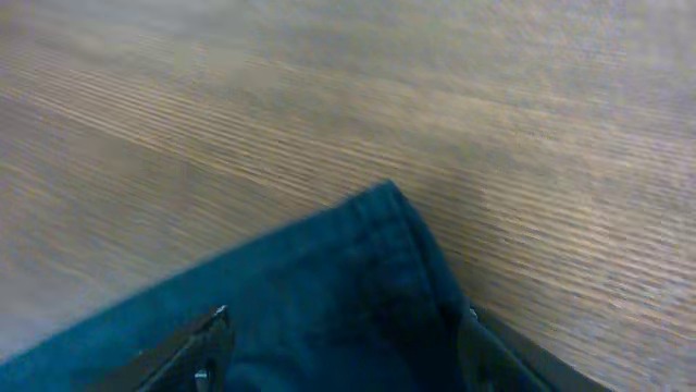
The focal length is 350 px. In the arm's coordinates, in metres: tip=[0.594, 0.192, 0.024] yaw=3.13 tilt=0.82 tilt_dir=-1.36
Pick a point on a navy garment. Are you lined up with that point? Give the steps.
Navy garment: at (339, 292)
Spot straight below the gripper: (363, 325)
Error right in the picture ≈ -0.008 m
Error up in the picture ≈ 0.011 m
Picture right, in the arm's axes = (cos(yaw), sin(yaw)) = (cos(3.13), sin(3.13)) = (-1.000, 0.012)
Picture up, in the arm's axes = (-sin(yaw), cos(yaw)) = (-0.012, -1.000)
Move = error right * picture right + error up * picture up = -0.008 * (-1.000, 0.012) + 0.011 * (-0.012, -1.000) = (0.008, -0.011) m
Target = tip + move = (0.594, 0.192) + (0.008, -0.011) = (0.602, 0.181) m
Length of the move = sqrt(0.008^2 + (-0.011)^2) = 0.014 m
Lined up (within 0.02 m)? 0.014 < 0.02, so yes
